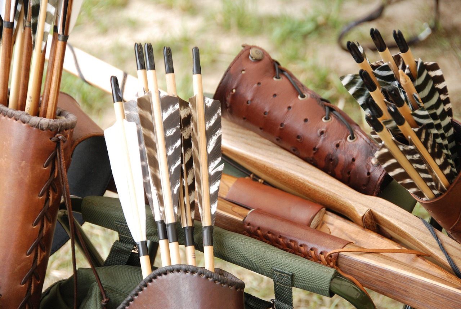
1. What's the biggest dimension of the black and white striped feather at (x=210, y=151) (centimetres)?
Approximately 12.9 cm
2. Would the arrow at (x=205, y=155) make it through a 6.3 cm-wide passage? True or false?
True
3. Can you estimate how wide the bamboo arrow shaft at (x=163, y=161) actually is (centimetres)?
Approximately 0.8 cm
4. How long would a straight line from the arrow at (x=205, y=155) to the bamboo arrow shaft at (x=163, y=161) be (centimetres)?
Approximately 4.4 cm
